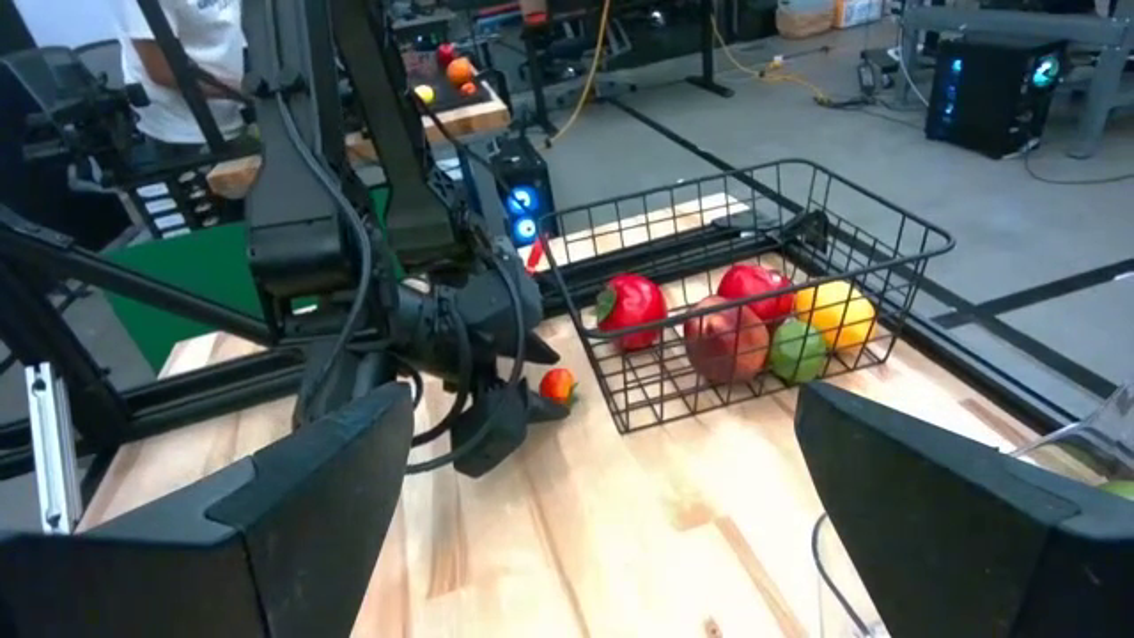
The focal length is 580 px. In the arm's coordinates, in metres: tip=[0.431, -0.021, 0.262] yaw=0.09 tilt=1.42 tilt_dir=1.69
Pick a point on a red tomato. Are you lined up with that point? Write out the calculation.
Red tomato: pixel (631, 300)
Where the gripper would land if it went straight down: below the picture
Gap right in the picture ≈ 0.018 m
Gap up in the picture ≈ 0.379 m
Picture right, in the arm's axes = (cos(yaw), sin(yaw)) = (cos(0.09), sin(0.09)) = (0.996, 0.090)
Picture up, in the arm's axes = (-sin(yaw), cos(yaw)) = (-0.090, 0.996)
Move = gap right × picture right + gap up × picture up = 0.018 × (0.996, 0.090) + 0.379 × (-0.090, 0.996) = (-0.016, 0.379) m
Target = tip + move = (0.431, -0.021) + (-0.016, 0.379) = (0.415, 0.358) m
Length of the move = √((-0.016)² + 0.379²) = 0.379 m
Lined up (within 0.02 m)? 0.379 ≥ 0.02, so no
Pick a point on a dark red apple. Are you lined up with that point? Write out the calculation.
Dark red apple: pixel (727, 334)
Where the gripper would land if it went straight down: below the picture
Gap right in the picture ≈ 0.088 m
Gap up in the picture ≈ 0.306 m
Picture right, in the arm's axes = (cos(yaw), sin(yaw)) = (cos(0.09), sin(0.09)) = (0.996, 0.090)
Picture up, in the arm's axes = (-sin(yaw), cos(yaw)) = (-0.090, 0.996)
Move = gap right × picture right + gap up × picture up = 0.088 × (0.996, 0.090) + 0.306 × (-0.090, 0.996) = (0.060, 0.313) m
Target = tip + move = (0.431, -0.021) + (0.060, 0.313) = (0.491, 0.292) m
Length of the move = √(0.060² + 0.313²) = 0.319 m
Lined up (within 0.02 m)? 0.319 ≥ 0.02, so no
